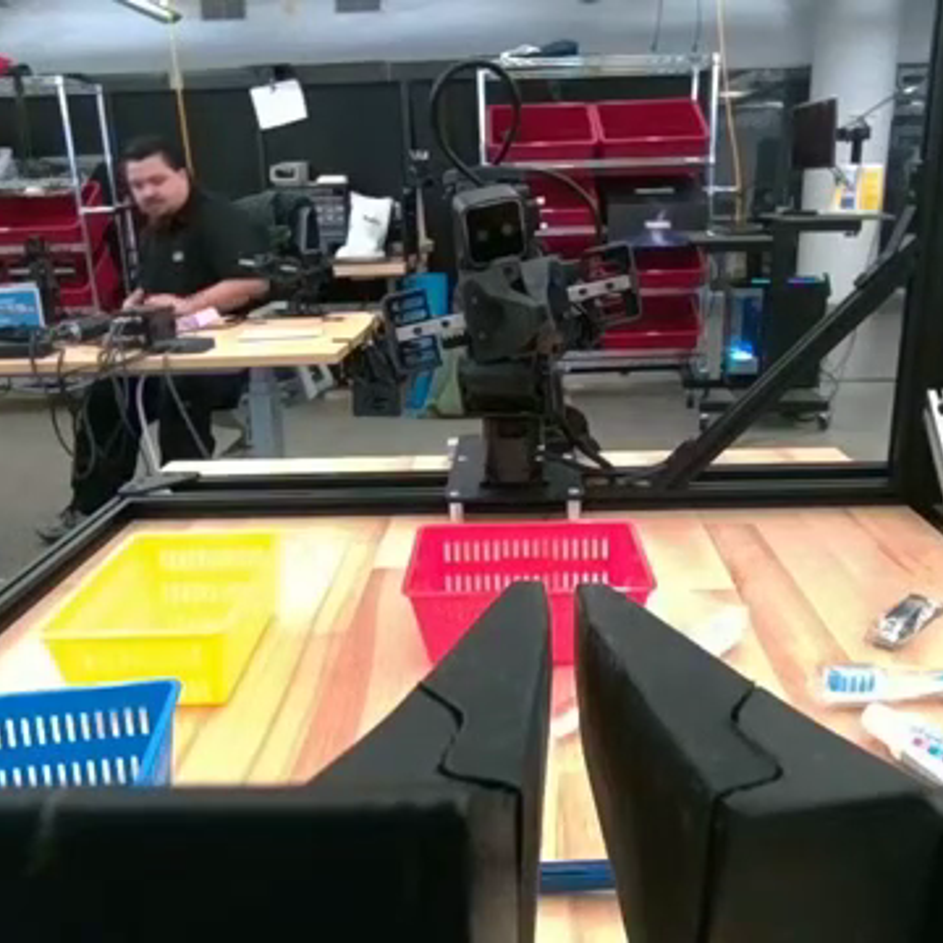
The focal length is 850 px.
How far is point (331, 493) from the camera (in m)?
0.808
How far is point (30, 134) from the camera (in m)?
4.153
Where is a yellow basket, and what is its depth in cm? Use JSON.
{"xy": [197, 588], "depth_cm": 62.3}
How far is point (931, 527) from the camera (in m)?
0.723
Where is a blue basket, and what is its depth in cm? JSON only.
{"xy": [74, 734], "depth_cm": 38.8}
